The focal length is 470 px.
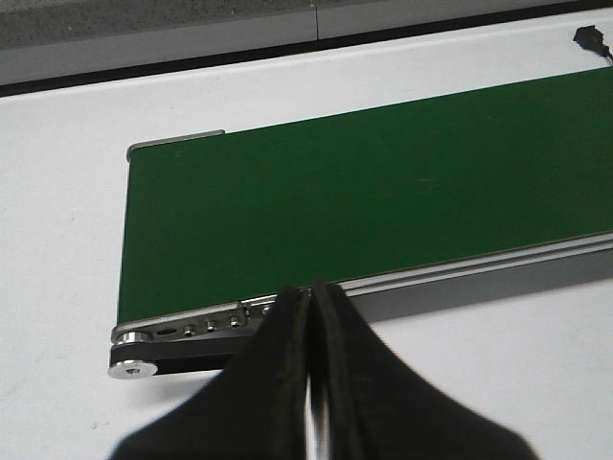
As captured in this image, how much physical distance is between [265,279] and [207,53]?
33.9 centimetres

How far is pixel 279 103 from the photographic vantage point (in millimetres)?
503

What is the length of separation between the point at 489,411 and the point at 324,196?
0.179 meters

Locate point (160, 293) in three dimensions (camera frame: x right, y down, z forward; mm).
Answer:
(-93, 53, 302)

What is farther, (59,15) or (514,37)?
(514,37)

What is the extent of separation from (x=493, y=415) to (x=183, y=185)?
26.6 centimetres

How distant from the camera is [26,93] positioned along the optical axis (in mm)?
538

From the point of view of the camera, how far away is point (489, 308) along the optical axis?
35.0 centimetres

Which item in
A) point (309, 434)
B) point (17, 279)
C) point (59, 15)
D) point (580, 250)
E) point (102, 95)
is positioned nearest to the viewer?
point (309, 434)

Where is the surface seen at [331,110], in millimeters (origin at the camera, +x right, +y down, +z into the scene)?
(26, -104, 492)

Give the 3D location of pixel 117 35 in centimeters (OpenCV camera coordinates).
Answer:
(-20.1, -18.5, 50.5)

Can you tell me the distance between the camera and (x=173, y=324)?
29.1cm

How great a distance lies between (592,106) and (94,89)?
492 millimetres

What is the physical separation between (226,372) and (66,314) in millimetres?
350

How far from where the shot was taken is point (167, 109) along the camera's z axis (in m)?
0.508

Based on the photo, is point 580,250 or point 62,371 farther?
point 62,371

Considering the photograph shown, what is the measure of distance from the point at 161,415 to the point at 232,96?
1.069ft

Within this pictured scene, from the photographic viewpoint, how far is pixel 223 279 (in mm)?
304

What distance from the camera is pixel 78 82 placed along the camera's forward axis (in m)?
0.542

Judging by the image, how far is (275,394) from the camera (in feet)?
0.215

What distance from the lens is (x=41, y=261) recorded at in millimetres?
402

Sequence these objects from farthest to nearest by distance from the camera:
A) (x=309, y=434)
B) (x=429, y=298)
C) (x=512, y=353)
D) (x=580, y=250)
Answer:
(x=429, y=298), (x=512, y=353), (x=580, y=250), (x=309, y=434)

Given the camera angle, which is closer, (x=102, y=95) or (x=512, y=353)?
(x=512, y=353)
